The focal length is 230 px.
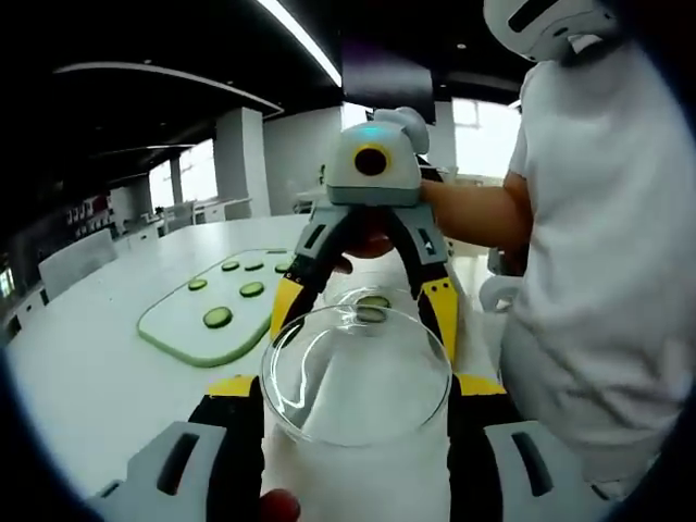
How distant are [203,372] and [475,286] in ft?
6.379

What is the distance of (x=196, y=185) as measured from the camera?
4.511 metres

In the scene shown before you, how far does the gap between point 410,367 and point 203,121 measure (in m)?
5.678

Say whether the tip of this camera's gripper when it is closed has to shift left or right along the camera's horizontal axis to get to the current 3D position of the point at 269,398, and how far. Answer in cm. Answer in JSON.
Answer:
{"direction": "left", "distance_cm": 4.1}

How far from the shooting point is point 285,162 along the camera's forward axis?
178.90 inches

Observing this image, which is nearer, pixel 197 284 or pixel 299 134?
pixel 197 284

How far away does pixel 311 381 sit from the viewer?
5.00 inches

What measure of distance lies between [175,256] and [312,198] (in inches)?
72.54

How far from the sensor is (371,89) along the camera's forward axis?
0.747 meters

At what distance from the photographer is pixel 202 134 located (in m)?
3.977

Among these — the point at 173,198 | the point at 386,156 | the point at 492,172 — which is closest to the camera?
the point at 386,156

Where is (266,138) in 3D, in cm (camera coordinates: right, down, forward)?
(-202.4, -288.3, 444.4)

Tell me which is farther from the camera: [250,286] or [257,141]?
[257,141]

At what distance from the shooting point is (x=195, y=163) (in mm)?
4366

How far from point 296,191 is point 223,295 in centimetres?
486.0

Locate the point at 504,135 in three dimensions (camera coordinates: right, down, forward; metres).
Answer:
(3.030, -2.615, 3.396)

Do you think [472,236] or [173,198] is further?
[173,198]

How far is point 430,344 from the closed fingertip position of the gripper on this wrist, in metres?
0.049

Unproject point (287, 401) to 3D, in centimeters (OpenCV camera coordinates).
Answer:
(-3.7, 7.5, 10.6)

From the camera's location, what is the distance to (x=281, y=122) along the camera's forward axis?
4.259 m

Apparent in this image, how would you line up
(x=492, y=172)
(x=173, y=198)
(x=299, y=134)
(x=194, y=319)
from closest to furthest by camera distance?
1. (x=194, y=319)
2. (x=492, y=172)
3. (x=299, y=134)
4. (x=173, y=198)

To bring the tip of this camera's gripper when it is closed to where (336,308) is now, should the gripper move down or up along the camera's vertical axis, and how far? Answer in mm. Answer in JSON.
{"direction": "up", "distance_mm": 20}

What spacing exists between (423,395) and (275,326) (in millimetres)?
100

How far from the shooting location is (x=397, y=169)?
157 millimetres

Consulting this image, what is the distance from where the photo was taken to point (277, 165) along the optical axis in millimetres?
4601

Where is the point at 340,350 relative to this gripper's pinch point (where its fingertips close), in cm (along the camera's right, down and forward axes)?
(-0.7, 0.9, 2.5)

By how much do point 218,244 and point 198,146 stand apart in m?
5.896
